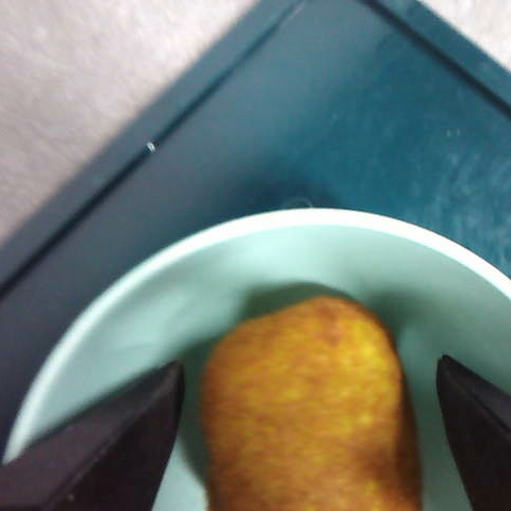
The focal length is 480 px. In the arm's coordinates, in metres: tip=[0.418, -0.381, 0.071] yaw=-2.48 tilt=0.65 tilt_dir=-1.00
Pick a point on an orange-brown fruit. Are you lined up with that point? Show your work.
Orange-brown fruit: at (305, 409)
Going straight down, the gripper lands at: (316, 372)
Error right in the image ≈ -0.003 m
Error up in the image ≈ -0.009 m
Image right, in the arm's axes = (cos(yaw), sin(yaw)) = (cos(-2.48), sin(-2.48)) = (-0.789, -0.614)
Image up, in the arm's axes = (-sin(yaw), cos(yaw)) = (0.614, -0.789)
Move = error right * image right + error up * image up = -0.003 * (-0.789, -0.614) + (-0.009) * (0.614, -0.789) = (-0.003, 0.009) m
Target = tip + move = (0.418, -0.381) + (-0.003, 0.009) = (0.415, -0.372) m
Length of the move = sqrt((-0.003)^2 + 0.009^2) = 0.009 m
Lined up (within 0.02 m)? 0.009 < 0.02, so yes
